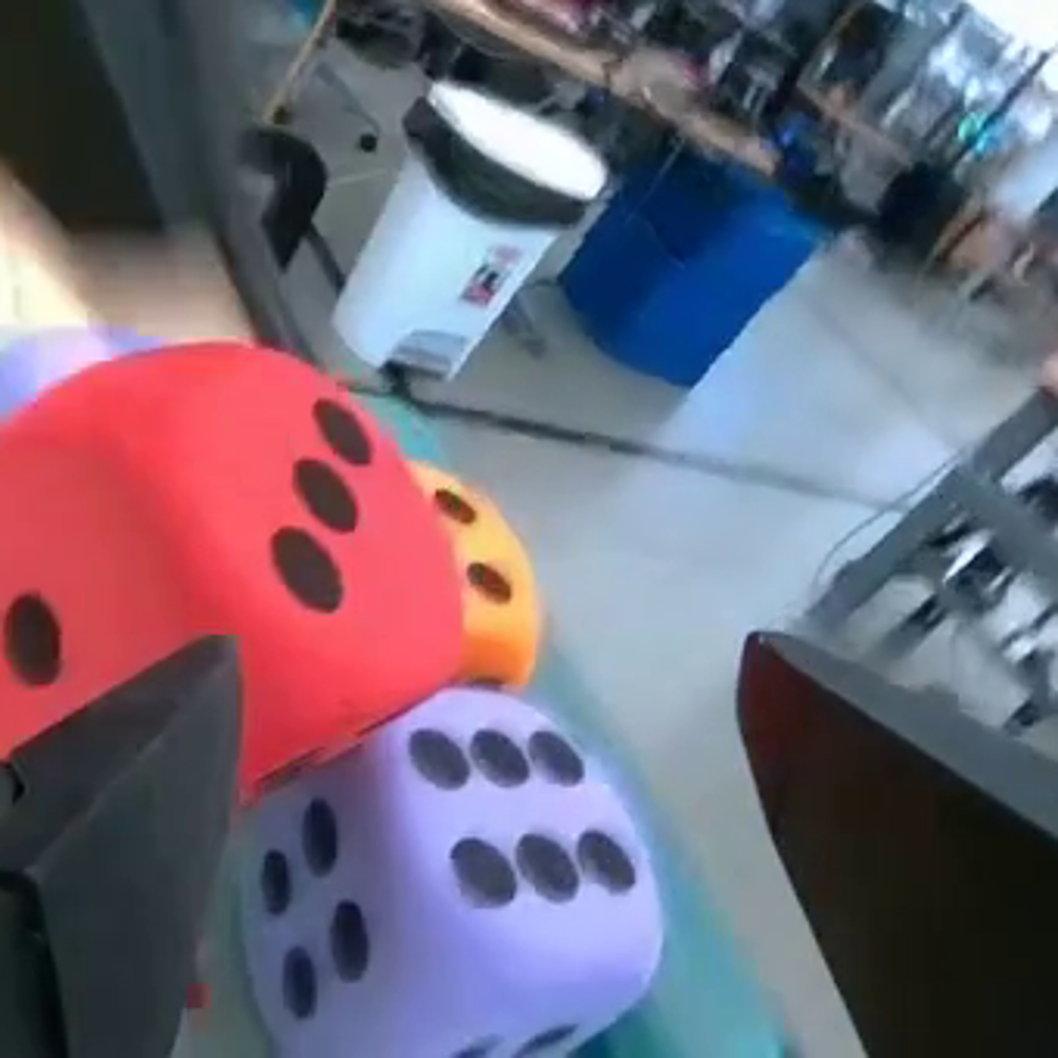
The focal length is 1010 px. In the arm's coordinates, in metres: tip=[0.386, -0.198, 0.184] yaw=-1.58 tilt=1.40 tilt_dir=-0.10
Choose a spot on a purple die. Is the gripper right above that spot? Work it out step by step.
Purple die: at (449, 869)
Spot straight below the gripper: below the picture
Offset right in the picture ≈ 0.053 m
Offset up in the picture ≈ 0.062 m
Picture right, in the arm's axes = (cos(yaw), sin(yaw)) = (cos(-1.58), sin(-1.58)) = (-0.009, -1.000)
Picture up, in the arm's axes = (-sin(yaw), cos(yaw)) = (1.000, -0.009)
Move = offset right × picture right + offset up × picture up = 0.053 × (-0.009, -1.000) + 0.062 × (1.000, -0.009) = (0.062, -0.054) m
New position = tip + move = (0.386, -0.198) + (0.062, -0.054) = (0.448, -0.252) m
Distance to move = √(0.062² + (-0.054)²) = 0.082 m
Lined up (within 0.02 m)? 0.082 ≥ 0.02, so no
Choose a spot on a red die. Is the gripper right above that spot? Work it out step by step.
Red die: at (182, 589)
Spot straight below the gripper: below the picture
Offset right in the picture ≈ -0.028 m
Offset up in the picture ≈ 0.049 m
Picture right, in the arm's axes = (cos(yaw), sin(yaw)) = (cos(-1.58), sin(-1.58)) = (-0.009, -1.000)
Picture up, in the arm's axes = (-sin(yaw), cos(yaw)) = (1.000, -0.009)
Move = offset right × picture right + offset up × picture up = -0.028 × (-0.009, -1.000) + 0.049 × (1.000, -0.009) = (0.049, 0.028) m
New position = tip + move = (0.386, -0.198) + (0.049, 0.028) = (0.435, -0.170) m
Distance to move = √(0.049² + 0.028²) = 0.056 m
Lined up (within 0.02 m)? 0.056 ≥ 0.02, so no
